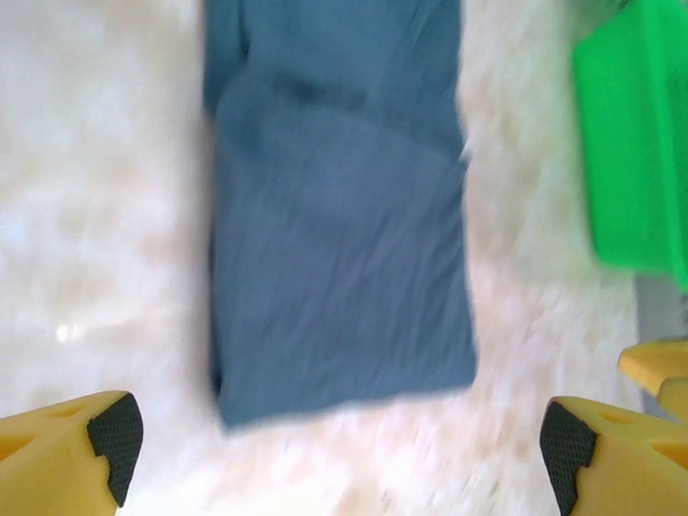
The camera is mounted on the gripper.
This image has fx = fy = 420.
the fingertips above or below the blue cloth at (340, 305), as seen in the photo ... below
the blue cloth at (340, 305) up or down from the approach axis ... down
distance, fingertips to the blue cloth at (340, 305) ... 0.17 m
